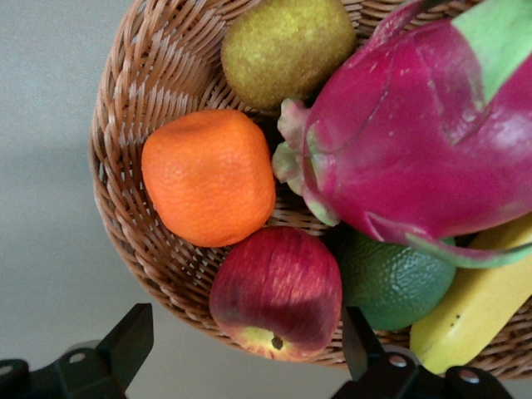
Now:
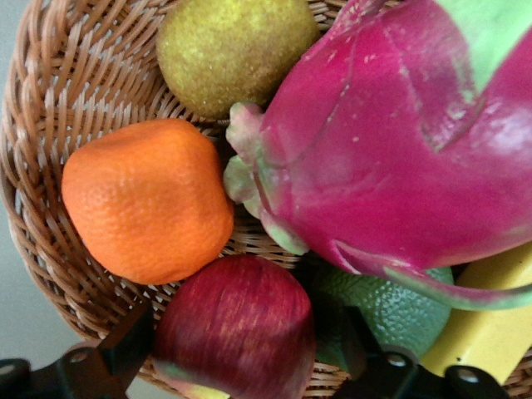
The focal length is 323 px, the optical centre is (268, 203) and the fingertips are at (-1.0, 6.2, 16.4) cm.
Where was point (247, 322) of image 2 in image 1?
[293, 277]
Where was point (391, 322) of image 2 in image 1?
[405, 284]
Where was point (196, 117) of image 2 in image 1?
[242, 107]
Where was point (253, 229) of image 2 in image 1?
[285, 206]
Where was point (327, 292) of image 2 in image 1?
[351, 258]
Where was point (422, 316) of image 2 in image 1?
[430, 279]
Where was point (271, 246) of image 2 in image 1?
[300, 221]
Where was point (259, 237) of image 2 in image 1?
[290, 213]
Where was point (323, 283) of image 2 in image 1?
[348, 252]
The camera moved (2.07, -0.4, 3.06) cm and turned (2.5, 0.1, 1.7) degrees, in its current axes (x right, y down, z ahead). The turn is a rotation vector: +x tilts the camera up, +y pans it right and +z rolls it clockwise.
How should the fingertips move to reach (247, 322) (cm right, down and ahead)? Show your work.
In image 1: (293, 277)
Lens distortion: small
Corrected for the turn = (293, 277) rotated by (-2.5, -0.1, -1.7) degrees = (295, 291)
Parallax in x = 295 - 247 = 48 px
Pixels from centre = 295 - 268 = 27 px
Depth = (focal length · move right - pixels from centre · move ahead) / parallax = (323 · 2.07 - 27 · 3.06) / 48 = (668.61 - 82.62) / 48 = 585.99 / 48 = 12.2 cm
Right of the camera = (x - centre x) · depth / focal length = (247 - 268) · 12.2 / 323 = -0.8 cm
Down from the camera = (y - centre y) · depth / focal length = (322 - 203) · 12.2 / 323 = 4.5 cm
Offset = (right, down, depth) - fingertips = (-0.8, 4.5, 12.2) - (-1.0, 6.2, 16.4) = (0.2, -1.7, -4.2) cm
Would the fingertips close on that exact spot? no
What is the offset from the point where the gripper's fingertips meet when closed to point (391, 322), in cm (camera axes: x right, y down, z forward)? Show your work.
In image 1: (405, 284)
Lens distortion: small
Corrected for the turn = (405, 284) rotated by (-2.5, -0.1, -1.7) degrees = (409, 295)
Parallax in y = 295 - 322 = -27 px
Pixels from centre = 295 - 203 = 92 px
Depth = (focal length · move down - pixels from centre · move ahead) / parallax = (323 · (-0.4) - 92 · 3.06) / (-27) = (-129.2 - 281.52) / (-27) = -410.72 / (-27) = 15.2 cm
Right of the camera = (x - centre x) · depth / focal length = (391 - 268) · 15.2 / 323 = 5.8 cm
Down from the camera = (y - centre y) · depth / focal length = (322 - 203) · 15.2 / 323 = 5.6 cm
Offset = (right, down, depth) - fingertips = (5.8, 5.6, 15.2) - (-1.0, 6.2, 16.4) = (6.8, -0.6, -1.2) cm
Would the fingertips close on that exact spot? no
